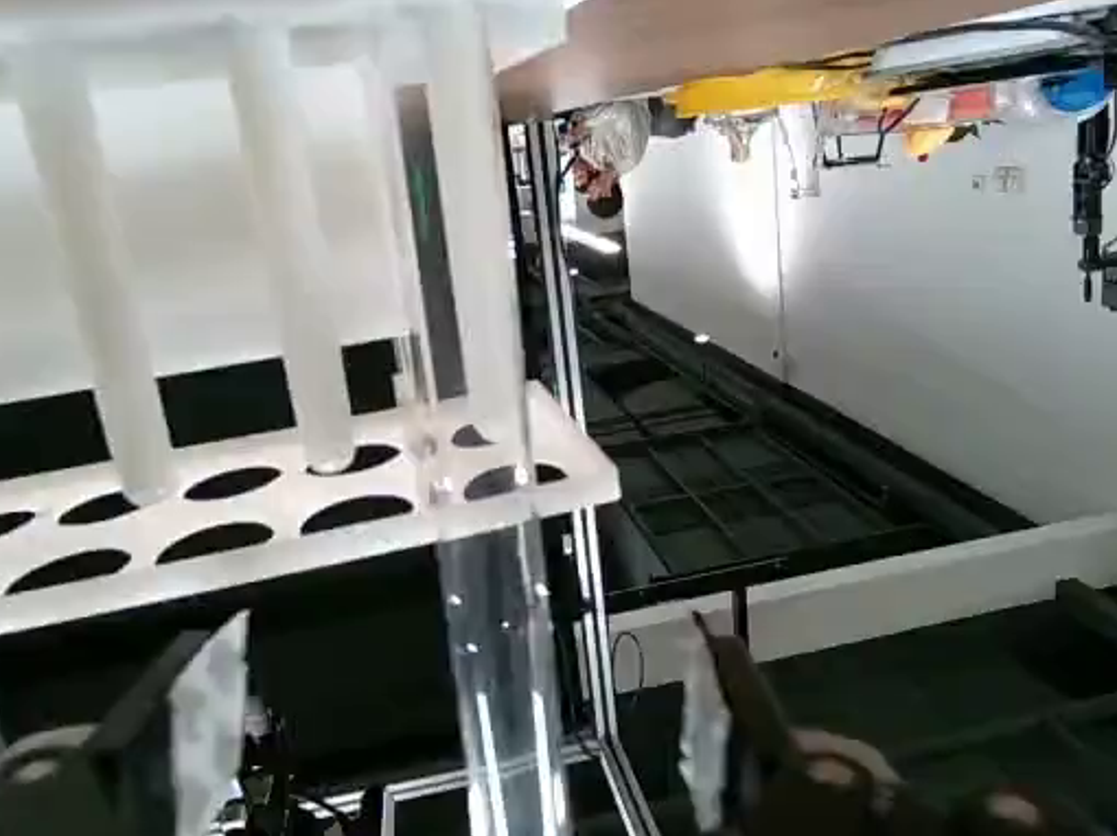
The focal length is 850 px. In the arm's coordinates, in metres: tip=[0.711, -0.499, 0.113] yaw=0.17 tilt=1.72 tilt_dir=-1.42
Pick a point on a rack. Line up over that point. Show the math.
Rack: at (202, 515)
Where the gripper would land: (467, 650)
Gap right in the image ~ -0.055 m
Gap up in the image ~ -0.027 m (measured in the arm's xy plane; from this camera angle, the point appears above the landing spot)
Image right, in the arm's axes = (cos(yaw), sin(yaw)) = (cos(0.17), sin(0.17)) = (0.986, 0.169)
Image up, in the arm's axes = (-sin(yaw), cos(yaw)) = (-0.169, 0.986)
Move = gap right * image right + gap up * image up = -0.055 * (0.986, 0.169) + (-0.027) * (-0.169, 0.986) = (-0.050, -0.036) m
Target = tip + move = (0.711, -0.499) + (-0.050, -0.036) = (0.661, -0.535) m
Length of the move = sqrt((-0.050)**2 + (-0.036)**2) = 0.062 m
Lined up before the move (within 0.02 m)? 0.062 >= 0.02, so no
